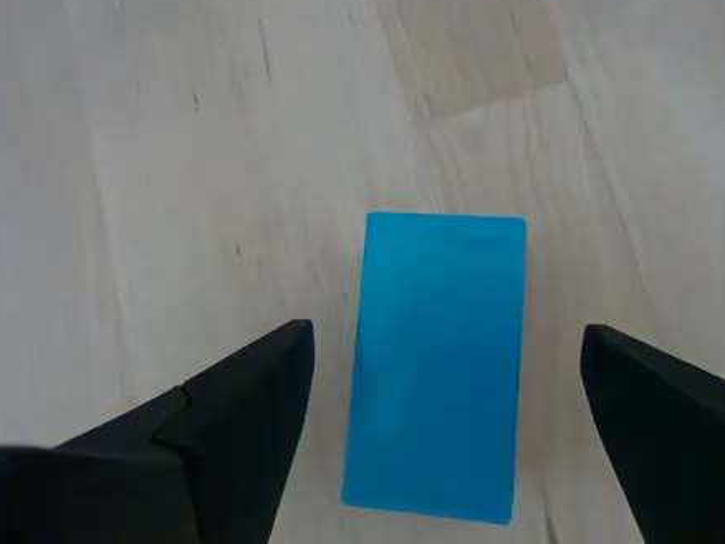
Input: In the gripper's camera frame: up or down to point at the blue block?
Output: Up
Input: The blue block — depth in cm?
Output: 10 centimetres
